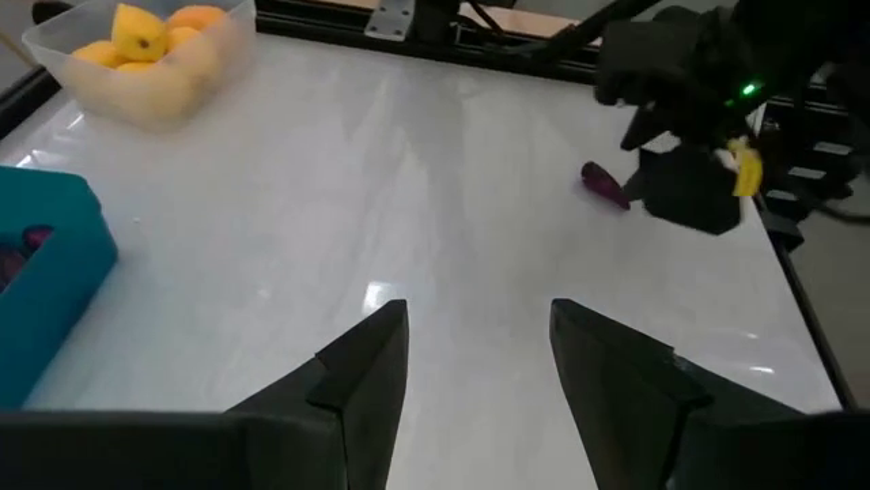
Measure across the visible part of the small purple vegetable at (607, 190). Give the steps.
Physical size: about 5.8 cm
Edges: (583, 166), (626, 209)
Size in the image = sqrt((626 - 583)^2 + (209 - 166)^2) = 61 px
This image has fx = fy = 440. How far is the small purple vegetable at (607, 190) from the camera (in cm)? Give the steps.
Distance = focal length * physical size / size in the image = 440 * 5.8 / 61 = 41.8 cm
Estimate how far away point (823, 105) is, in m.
0.567
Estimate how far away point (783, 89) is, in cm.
25.0
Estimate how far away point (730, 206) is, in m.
0.261
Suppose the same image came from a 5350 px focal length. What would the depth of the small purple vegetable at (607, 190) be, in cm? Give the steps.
Distance = focal length * physical size / size in the image = 5350 * 5.8 / 61 = 508.7 cm
